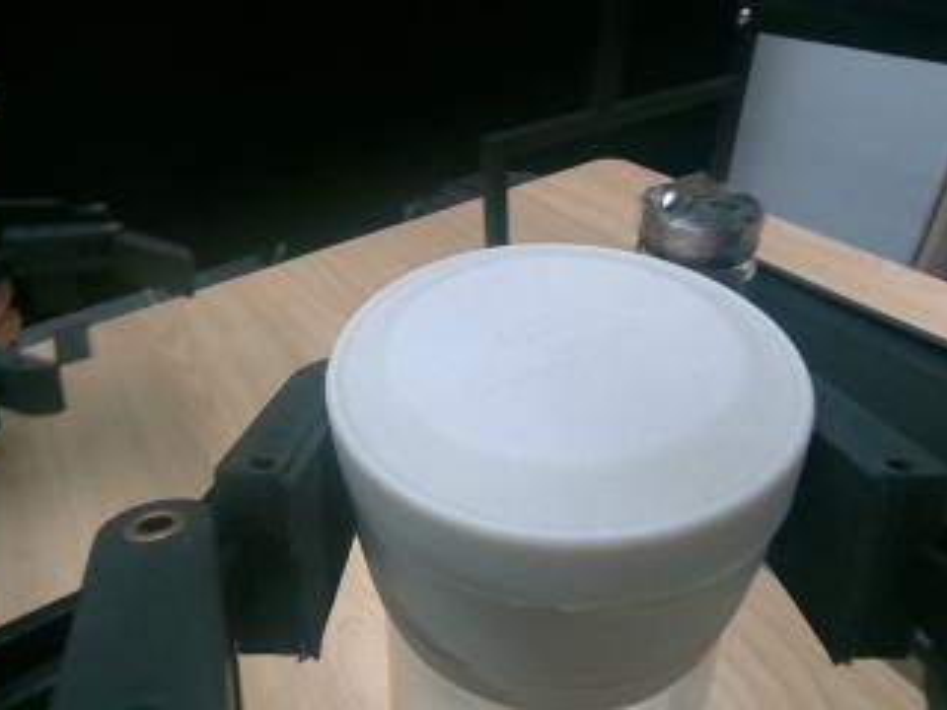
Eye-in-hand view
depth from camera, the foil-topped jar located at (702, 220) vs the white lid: farther
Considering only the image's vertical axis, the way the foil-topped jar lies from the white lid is up.
